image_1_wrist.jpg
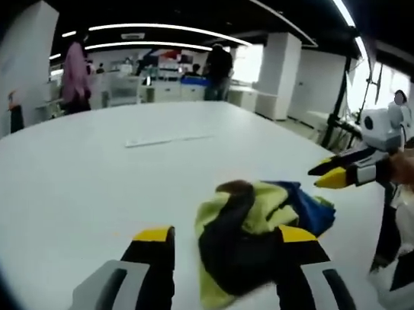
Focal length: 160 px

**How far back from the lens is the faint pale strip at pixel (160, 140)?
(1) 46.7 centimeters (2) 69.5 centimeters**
1

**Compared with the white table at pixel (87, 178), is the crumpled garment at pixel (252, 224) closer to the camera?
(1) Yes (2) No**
1

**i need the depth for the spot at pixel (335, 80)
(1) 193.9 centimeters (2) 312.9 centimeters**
2

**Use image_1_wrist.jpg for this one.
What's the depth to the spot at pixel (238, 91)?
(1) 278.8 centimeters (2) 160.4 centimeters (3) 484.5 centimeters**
1

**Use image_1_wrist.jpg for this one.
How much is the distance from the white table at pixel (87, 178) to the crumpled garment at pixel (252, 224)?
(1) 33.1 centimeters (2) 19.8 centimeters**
1

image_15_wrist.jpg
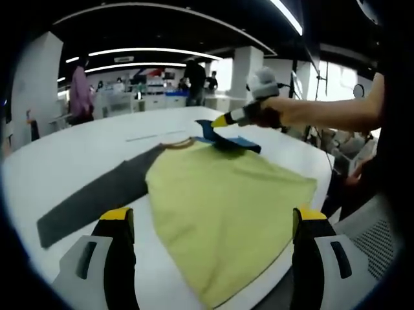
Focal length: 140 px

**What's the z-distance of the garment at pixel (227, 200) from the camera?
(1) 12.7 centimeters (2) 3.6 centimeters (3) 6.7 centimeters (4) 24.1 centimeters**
4

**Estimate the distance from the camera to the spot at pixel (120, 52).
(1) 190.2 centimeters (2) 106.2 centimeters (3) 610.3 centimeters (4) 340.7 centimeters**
4

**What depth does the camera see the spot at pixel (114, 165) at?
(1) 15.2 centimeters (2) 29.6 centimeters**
2

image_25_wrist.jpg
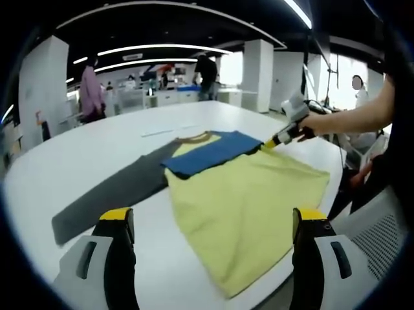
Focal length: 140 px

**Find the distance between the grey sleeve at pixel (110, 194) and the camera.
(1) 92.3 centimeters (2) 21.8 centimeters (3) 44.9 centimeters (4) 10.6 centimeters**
2

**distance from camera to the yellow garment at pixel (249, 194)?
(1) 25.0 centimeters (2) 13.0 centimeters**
1

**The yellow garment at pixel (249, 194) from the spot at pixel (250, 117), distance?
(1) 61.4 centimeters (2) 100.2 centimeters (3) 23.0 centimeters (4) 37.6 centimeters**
1

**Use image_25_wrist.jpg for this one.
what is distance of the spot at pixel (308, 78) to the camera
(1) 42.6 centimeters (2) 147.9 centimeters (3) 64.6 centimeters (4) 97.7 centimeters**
3

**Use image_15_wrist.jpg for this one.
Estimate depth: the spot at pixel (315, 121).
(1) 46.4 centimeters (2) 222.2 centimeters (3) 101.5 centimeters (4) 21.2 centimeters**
4

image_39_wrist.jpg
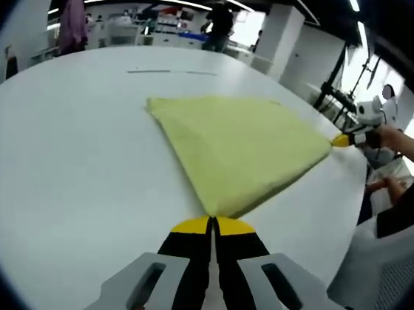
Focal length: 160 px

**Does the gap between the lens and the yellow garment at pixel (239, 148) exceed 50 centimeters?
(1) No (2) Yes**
1

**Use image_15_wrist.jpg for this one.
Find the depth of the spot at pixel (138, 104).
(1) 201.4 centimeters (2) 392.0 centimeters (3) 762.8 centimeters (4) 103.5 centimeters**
1

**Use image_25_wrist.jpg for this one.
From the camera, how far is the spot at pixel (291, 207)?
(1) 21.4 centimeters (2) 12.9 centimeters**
1

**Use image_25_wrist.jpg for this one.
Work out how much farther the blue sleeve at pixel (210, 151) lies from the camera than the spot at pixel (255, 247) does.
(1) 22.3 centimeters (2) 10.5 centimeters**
1

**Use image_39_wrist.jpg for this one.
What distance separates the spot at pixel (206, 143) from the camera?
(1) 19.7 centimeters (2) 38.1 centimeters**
1

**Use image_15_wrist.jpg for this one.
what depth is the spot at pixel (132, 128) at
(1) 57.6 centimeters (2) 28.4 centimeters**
1

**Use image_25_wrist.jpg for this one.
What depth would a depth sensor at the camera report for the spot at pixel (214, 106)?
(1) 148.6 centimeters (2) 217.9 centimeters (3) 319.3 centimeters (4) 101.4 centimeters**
4

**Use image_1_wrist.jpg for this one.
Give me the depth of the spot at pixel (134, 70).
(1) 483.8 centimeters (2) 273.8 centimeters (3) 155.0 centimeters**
1

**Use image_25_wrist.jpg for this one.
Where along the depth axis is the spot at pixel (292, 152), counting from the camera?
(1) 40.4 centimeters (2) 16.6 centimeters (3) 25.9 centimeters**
1

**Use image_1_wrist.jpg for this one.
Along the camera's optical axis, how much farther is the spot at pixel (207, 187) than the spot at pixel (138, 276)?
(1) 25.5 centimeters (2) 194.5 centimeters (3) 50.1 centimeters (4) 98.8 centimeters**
1

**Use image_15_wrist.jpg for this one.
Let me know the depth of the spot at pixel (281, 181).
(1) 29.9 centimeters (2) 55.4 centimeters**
1

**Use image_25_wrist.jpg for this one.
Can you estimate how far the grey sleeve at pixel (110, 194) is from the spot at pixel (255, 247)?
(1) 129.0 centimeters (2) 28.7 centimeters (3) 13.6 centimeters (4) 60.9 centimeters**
2

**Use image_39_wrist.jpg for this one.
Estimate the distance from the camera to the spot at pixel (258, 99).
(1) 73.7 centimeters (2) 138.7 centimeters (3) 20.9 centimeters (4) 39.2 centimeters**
4

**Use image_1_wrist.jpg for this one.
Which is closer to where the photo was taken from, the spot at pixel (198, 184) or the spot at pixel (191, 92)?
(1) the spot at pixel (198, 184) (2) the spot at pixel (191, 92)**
1

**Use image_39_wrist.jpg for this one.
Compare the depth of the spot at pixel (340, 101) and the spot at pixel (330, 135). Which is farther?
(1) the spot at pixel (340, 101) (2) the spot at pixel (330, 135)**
1

